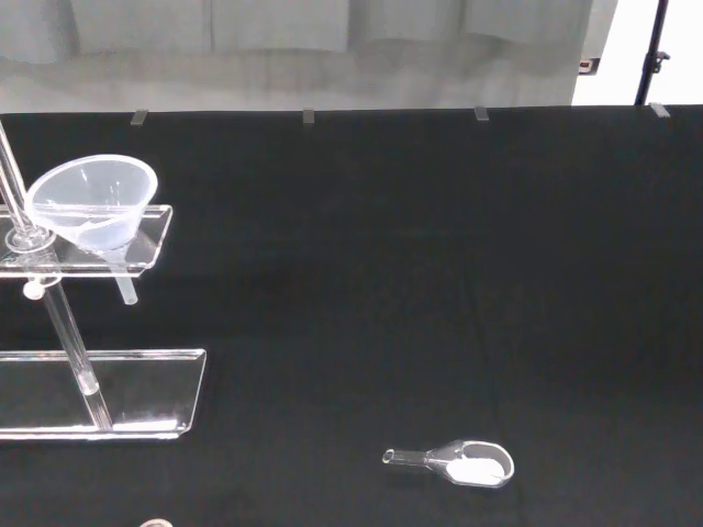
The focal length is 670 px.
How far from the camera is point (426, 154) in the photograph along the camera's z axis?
0.945 m

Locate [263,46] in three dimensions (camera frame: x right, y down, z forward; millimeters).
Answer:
(-155, -369, 1140)

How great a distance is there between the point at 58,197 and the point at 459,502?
38.5 centimetres

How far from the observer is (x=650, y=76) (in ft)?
4.648

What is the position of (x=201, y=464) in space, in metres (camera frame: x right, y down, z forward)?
(-0.127, 0.167, 0.560)

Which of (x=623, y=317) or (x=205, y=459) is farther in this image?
(x=623, y=317)

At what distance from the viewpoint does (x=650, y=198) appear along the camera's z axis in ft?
2.839

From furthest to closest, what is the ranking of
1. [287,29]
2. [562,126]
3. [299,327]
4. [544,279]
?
1. [287,29]
2. [562,126]
3. [544,279]
4. [299,327]

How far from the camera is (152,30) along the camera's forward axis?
3.622 ft

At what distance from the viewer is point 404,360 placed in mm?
649

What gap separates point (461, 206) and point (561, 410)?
0.319 meters

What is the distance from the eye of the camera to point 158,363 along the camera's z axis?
2.106ft

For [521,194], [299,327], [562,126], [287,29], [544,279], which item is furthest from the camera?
[287,29]

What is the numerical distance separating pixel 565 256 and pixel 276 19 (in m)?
0.637

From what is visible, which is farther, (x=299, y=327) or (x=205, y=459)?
(x=299, y=327)

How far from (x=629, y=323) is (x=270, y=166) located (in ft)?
1.626

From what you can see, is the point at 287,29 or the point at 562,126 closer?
the point at 562,126

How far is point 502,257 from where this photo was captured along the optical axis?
77.2 centimetres

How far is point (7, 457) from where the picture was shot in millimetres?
564

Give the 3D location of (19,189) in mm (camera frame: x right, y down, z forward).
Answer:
(-235, -53, 474)

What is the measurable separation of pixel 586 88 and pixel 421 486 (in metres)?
1.135

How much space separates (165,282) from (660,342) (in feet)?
1.697

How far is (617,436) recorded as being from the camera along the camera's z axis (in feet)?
1.926
